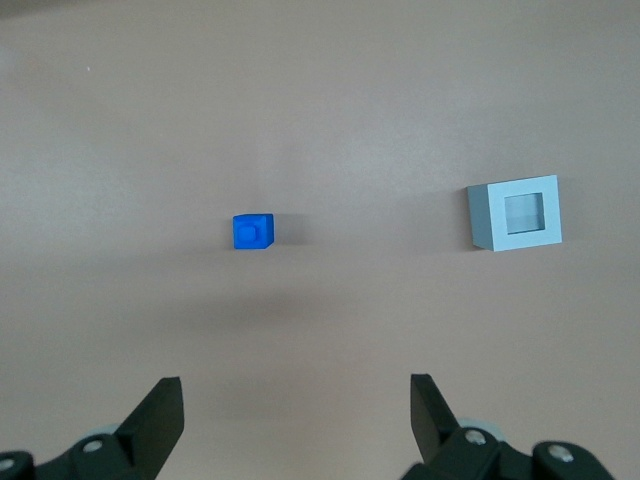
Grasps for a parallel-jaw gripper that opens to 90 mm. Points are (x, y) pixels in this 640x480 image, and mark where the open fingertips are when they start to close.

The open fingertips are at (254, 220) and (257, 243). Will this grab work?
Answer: No

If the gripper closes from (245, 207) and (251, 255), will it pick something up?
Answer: Yes

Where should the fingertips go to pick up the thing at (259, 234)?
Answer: [[230, 231], [277, 231]]

